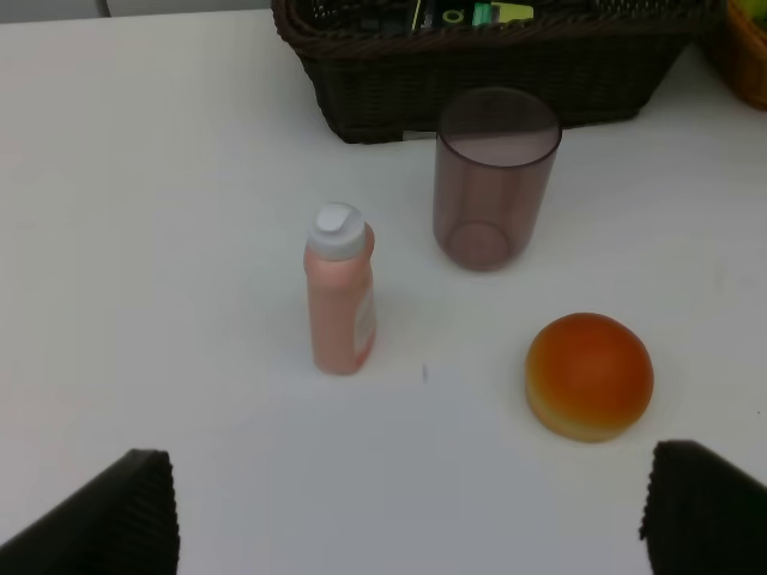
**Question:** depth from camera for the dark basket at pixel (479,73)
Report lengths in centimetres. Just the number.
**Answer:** 48.4

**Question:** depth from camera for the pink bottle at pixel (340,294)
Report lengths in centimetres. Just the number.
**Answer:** 35.2

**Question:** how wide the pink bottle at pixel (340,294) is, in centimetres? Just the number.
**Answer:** 3.5

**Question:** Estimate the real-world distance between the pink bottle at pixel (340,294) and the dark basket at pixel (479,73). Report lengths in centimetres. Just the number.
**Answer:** 21.4

